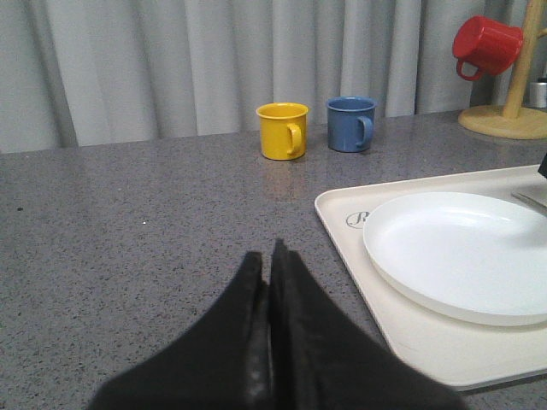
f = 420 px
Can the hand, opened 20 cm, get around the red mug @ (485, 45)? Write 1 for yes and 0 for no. 1
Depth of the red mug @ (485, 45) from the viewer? It's roughly 61.7 cm from the lens.
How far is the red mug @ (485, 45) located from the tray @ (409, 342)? I get 49.5 cm.
